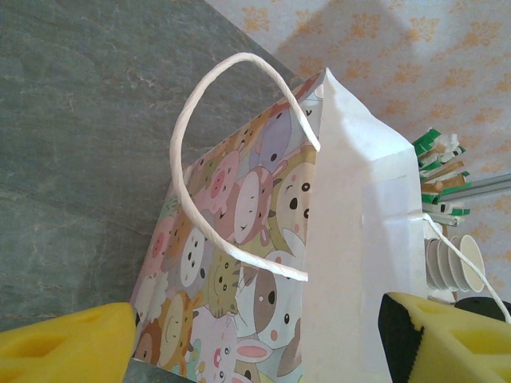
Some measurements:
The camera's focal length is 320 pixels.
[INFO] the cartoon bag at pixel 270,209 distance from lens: 192 mm.
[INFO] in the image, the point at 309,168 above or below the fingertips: Above.
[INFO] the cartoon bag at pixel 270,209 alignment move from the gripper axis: Right: 9 mm; down: 21 mm.
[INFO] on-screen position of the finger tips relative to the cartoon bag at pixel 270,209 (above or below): Below.
